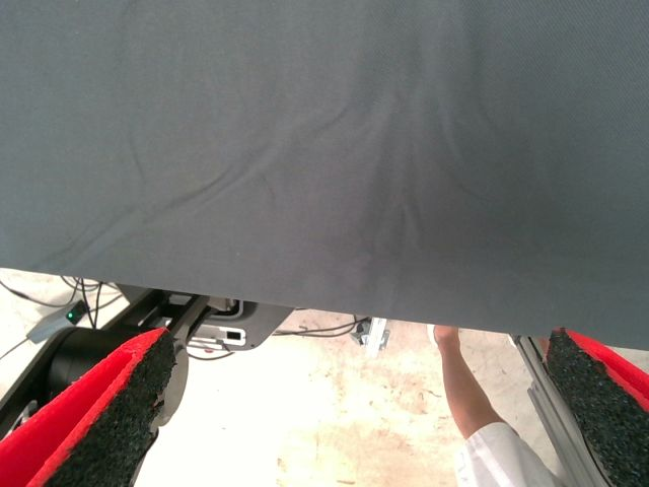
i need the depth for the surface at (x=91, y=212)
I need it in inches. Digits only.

9.5

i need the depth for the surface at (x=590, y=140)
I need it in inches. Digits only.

8.2

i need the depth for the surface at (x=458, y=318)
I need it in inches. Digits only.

10.7

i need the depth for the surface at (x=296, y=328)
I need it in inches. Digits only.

48.1

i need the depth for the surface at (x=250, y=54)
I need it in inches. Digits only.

7.6

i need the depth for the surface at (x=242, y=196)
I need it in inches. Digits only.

9.1

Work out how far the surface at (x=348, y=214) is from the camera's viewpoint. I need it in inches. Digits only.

9.3

